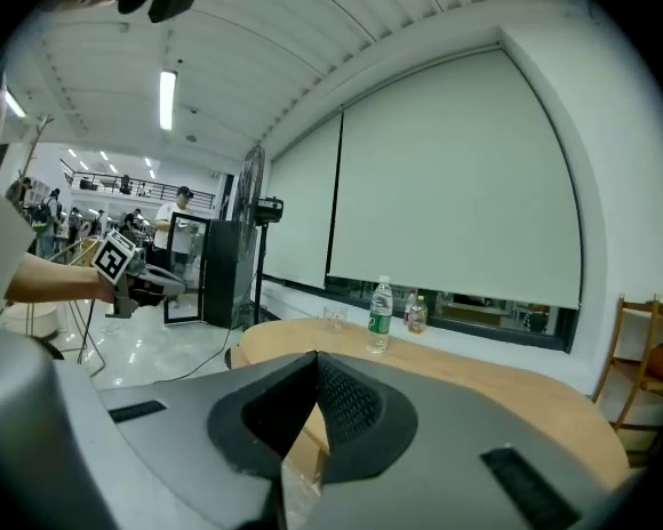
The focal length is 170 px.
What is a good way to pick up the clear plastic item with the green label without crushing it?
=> Grip its middle gently
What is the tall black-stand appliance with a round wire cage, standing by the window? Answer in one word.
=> Fan
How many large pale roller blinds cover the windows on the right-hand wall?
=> Two blinds
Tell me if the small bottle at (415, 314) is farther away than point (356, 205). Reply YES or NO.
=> NO
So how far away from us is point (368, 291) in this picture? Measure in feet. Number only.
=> 4.6
